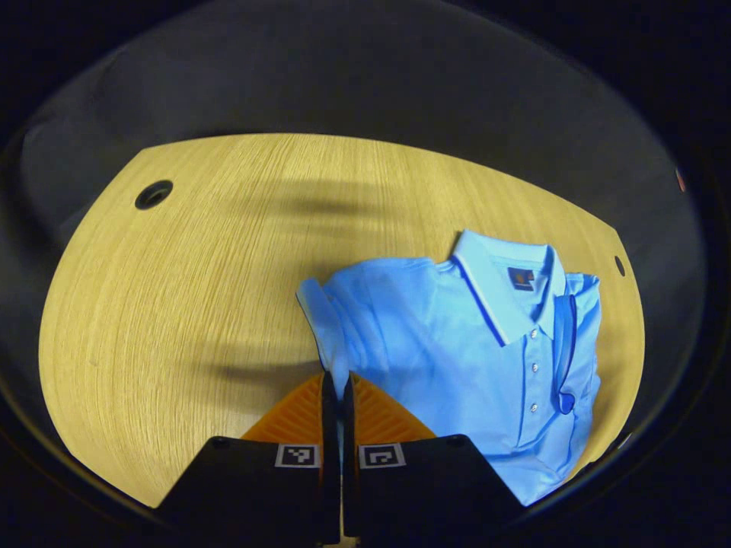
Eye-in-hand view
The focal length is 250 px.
**How much greater is the camera distance to the light blue polo shirt at pixel <480, 357> than to the wooden table at pixel <185, 304>?
A. 4.4 cm B. 2.7 cm**
B

**How much greater is the camera distance to the spot at <324, 160> than to the spot at <421, 431>?
A. 10.7 cm B. 16.5 cm C. 25.5 cm D. 6.9 cm**
B

**How much greater is the camera distance to the spot at <391, 113> than to the spot at <311, 213>?
A. 3.7 cm B. 1.5 cm C. 2.4 cm D. 5.8 cm**
A

**distance from the wooden table at pixel <185, 304> to the light blue polo shirt at pixel <480, 357>?
A. 23.9 cm B. 34.5 cm**
A

